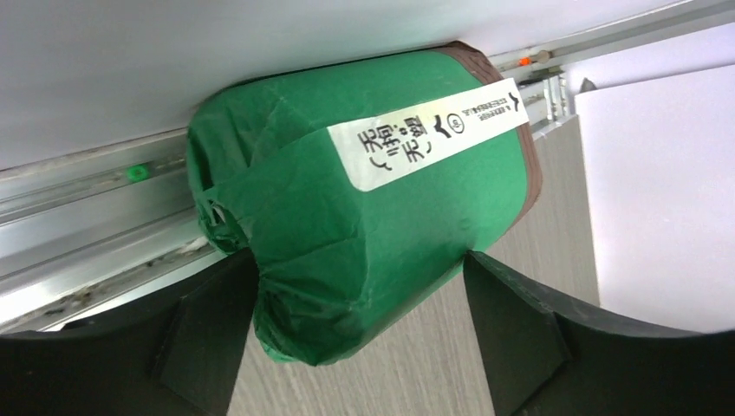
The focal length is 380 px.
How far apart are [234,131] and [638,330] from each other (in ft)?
0.371

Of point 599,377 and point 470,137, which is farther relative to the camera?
point 470,137

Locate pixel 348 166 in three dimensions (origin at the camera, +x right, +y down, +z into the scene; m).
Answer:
(-0.005, -0.011, 0.103)

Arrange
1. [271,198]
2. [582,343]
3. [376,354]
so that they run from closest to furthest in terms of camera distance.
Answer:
[582,343] < [271,198] < [376,354]

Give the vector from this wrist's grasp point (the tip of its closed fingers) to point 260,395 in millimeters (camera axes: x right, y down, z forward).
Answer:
(-49, 73, 32)

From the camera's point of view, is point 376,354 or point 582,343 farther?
point 376,354

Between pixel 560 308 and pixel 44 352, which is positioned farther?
pixel 560 308

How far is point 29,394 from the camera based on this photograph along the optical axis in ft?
0.167

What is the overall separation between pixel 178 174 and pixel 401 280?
0.403ft

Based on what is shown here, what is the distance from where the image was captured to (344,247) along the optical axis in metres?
0.102

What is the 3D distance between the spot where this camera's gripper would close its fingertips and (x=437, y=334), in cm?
15.2

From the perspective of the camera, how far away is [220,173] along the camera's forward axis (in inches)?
4.91

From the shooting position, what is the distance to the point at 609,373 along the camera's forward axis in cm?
6.1

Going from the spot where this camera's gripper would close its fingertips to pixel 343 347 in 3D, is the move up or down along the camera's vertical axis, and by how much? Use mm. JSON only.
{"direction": "down", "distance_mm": 20}

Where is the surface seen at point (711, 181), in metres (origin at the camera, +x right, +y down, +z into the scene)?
(0.373, -0.030, 0.402)

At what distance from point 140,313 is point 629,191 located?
53.4 centimetres

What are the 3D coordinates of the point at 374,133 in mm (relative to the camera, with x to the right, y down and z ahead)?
(2, -22, 111)

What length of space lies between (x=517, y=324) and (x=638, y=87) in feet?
1.453

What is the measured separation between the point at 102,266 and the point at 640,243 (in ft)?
1.833

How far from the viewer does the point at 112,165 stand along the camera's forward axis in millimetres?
156

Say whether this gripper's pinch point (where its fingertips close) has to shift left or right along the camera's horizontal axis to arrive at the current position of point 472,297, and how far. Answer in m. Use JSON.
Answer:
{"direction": "right", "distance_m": 0.042}

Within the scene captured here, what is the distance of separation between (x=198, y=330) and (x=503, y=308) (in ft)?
0.272

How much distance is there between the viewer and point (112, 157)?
155 mm

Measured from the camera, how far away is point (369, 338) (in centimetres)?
10.9

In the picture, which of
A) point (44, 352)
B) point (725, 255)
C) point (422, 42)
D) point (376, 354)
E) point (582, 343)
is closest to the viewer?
point (44, 352)

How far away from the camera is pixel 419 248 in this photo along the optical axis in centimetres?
11.6

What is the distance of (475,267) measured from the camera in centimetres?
13.1
